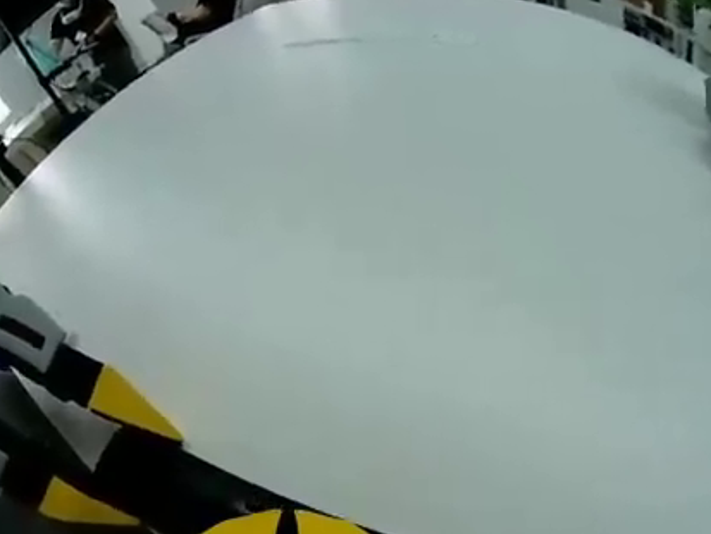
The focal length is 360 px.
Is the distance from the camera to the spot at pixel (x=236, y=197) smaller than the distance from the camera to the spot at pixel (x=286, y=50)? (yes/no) yes
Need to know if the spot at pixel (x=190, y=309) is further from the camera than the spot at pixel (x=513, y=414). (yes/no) yes
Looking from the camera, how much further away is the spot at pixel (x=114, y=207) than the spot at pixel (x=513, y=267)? Just about 4.5 in.
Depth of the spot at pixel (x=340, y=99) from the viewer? I'd say 12.9 in.
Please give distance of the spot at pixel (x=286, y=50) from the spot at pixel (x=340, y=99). Estimated: 9.8 in.
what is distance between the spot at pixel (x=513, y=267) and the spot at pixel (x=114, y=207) Best guess: 13.2 in.
